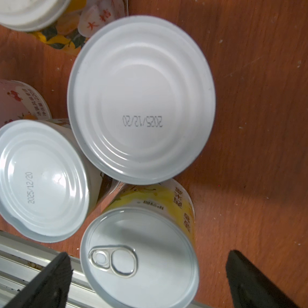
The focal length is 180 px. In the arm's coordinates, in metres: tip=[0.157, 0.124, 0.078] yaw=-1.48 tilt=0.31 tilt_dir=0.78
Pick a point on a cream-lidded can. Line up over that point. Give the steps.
Cream-lidded can: pixel (20, 13)
Where the gripper would land: (150, 244)
Offset right in the image ≈ -0.057 m
Offset up in the image ≈ 0.110 m
Image right, in the arm's axes = (cos(yaw), sin(yaw)) = (cos(-1.48), sin(-1.48)) = (0.091, -0.996)
Image up, in the arm's axes = (-sin(yaw), cos(yaw)) = (0.996, 0.091)
Move = offset right × image right + offset up × image up = -0.057 × (0.091, -0.996) + 0.110 × (0.996, 0.091) = (0.104, 0.067) m
Target = tip + move = (0.157, 0.124) + (0.104, 0.067) = (0.261, 0.191) m
Distance to move = √(0.104² + 0.067²) = 0.124 m
Lined up before the move (within 0.02 m)? 0.124 ≥ 0.02, so no
